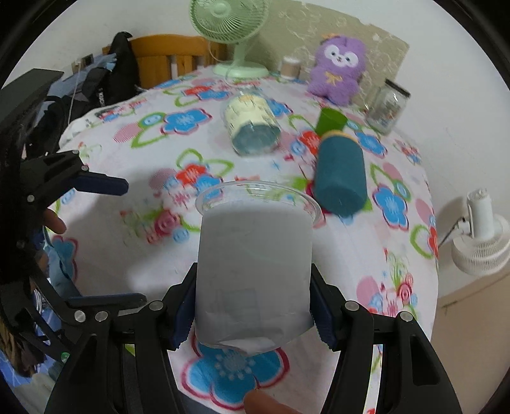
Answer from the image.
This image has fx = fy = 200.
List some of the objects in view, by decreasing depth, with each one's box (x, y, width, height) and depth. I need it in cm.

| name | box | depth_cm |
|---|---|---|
| clear glass jar | [365, 79, 46, 56] | 33.2 |
| green cup | [315, 108, 33, 29] | 28.3 |
| clear glass jar | [222, 90, 59, 66] | 21.5 |
| teal cylindrical bottle | [313, 131, 55, 86] | 18.5 |

